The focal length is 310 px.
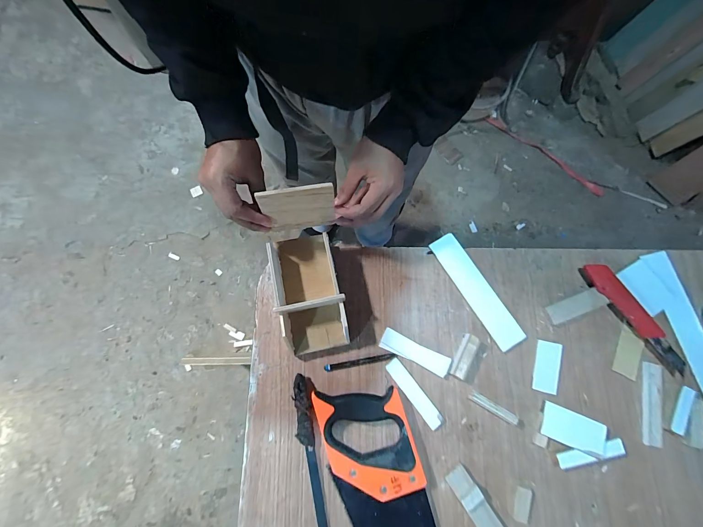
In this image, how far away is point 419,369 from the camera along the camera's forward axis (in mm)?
440

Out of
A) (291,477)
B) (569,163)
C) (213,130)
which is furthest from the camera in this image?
(569,163)

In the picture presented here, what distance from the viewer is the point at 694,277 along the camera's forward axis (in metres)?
0.48

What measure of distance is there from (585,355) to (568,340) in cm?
3.1

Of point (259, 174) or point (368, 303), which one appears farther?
point (368, 303)

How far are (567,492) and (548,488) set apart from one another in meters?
0.03

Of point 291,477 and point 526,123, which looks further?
point 526,123

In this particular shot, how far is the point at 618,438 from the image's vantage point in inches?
16.18

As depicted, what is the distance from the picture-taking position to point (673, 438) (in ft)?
1.37

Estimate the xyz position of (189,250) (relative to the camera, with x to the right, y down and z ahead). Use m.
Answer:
(-0.670, -0.054, 1.278)

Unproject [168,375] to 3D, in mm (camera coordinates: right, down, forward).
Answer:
(-693, 425, 1171)

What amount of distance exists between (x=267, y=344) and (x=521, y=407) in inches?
14.44

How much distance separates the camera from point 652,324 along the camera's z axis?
44.6 cm

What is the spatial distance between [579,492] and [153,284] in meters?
1.40

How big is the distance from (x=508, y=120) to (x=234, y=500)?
185.7cm

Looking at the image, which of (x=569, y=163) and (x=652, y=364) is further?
(x=569, y=163)

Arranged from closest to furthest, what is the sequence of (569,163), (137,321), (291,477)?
(291,477), (137,321), (569,163)

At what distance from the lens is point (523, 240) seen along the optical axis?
128.3 centimetres

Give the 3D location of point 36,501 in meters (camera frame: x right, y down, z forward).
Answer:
(-1.096, 0.828, 1.079)

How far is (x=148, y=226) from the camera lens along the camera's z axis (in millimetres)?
1289

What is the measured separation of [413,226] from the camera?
131.0 centimetres

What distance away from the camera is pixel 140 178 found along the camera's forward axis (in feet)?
4.38

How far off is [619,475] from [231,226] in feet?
4.25
